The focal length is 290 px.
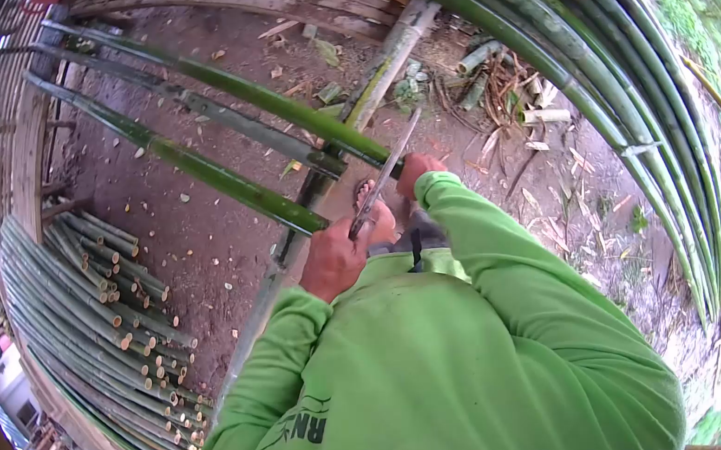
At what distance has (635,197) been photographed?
3.802ft

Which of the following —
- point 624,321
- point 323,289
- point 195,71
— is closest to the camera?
point 624,321

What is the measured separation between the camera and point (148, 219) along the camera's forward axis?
1259 millimetres

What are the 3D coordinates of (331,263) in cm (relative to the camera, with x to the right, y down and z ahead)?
(-3.6, 4.7, 34.9)

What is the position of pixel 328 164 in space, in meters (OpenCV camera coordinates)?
(-0.063, -0.119, 0.548)

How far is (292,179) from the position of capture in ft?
3.92

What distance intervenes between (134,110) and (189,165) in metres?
1.16

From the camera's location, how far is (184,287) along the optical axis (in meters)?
1.32

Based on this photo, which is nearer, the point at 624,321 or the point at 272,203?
the point at 624,321

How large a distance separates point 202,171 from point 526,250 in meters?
0.62

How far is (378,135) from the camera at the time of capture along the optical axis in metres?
1.15

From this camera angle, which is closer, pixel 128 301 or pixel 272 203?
pixel 272 203

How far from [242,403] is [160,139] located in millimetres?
617

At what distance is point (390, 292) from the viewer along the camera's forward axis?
1.081 feet

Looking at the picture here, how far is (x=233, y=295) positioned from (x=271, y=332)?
3.782 feet

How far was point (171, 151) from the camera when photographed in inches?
21.73

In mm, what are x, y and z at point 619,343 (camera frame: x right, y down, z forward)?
(179, 79, 122)

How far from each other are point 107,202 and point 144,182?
0.40 meters

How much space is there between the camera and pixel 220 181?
561 millimetres

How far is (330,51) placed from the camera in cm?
105.1

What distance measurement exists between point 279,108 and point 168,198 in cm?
112.7

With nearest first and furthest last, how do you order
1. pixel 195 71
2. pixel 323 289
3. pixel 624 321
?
pixel 624 321 → pixel 323 289 → pixel 195 71

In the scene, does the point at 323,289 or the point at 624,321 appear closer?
the point at 624,321
